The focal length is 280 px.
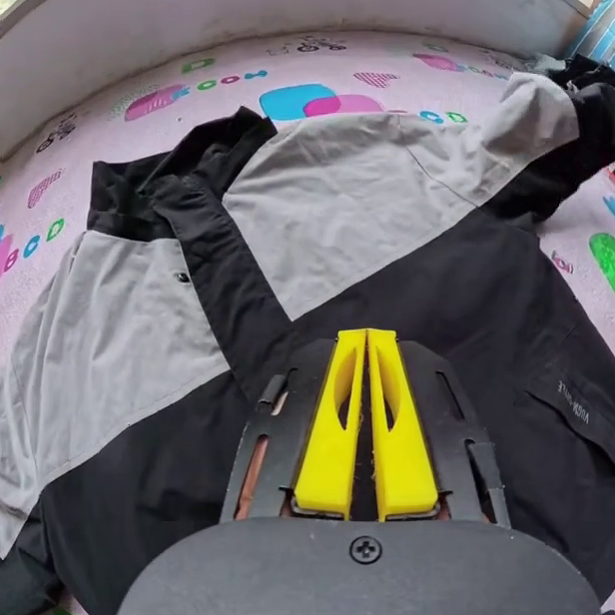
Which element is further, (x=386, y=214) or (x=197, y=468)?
(x=386, y=214)

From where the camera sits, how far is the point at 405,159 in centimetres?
33.4

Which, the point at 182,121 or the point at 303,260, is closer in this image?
the point at 303,260

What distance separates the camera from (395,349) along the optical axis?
0.104m

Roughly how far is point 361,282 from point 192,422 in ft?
0.651

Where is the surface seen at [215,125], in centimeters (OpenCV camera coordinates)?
(-13.0, -24.0, 32.7)

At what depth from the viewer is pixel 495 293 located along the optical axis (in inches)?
9.47

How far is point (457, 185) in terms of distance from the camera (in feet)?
0.951

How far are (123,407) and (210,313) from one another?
0.393ft

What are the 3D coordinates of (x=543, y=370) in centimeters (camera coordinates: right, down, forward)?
(23.1, 5.8, 20.7)

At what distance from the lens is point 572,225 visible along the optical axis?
1.024 ft

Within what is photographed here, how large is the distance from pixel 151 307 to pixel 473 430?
0.285 metres

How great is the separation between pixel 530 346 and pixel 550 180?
9.11 inches

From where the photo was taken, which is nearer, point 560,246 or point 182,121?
point 560,246

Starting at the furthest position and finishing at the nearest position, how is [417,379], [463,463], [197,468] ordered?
[197,468], [417,379], [463,463]

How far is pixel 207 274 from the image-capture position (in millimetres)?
269

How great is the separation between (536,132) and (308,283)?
332 millimetres

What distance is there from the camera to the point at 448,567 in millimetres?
33

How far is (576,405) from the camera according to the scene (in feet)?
0.622

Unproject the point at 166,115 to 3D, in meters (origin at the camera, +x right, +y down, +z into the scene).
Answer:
(-0.293, -0.380, 0.458)

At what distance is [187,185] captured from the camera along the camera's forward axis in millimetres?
321

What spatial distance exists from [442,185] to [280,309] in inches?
9.65

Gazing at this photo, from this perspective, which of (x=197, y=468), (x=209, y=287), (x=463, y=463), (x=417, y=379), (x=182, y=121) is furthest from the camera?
(x=182, y=121)
